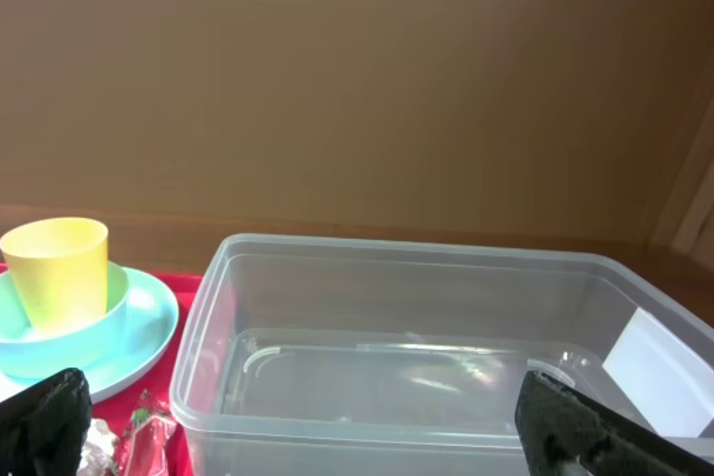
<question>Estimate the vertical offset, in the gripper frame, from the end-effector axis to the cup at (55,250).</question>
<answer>down: 8.7 centimetres</answer>
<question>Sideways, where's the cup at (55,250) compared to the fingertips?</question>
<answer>left: 19.3 centimetres</answer>
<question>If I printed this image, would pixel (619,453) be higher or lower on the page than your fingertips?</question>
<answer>lower</answer>
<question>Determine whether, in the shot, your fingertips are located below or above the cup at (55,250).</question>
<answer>below</answer>
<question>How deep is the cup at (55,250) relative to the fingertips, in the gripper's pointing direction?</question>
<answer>23.1 centimetres</answer>
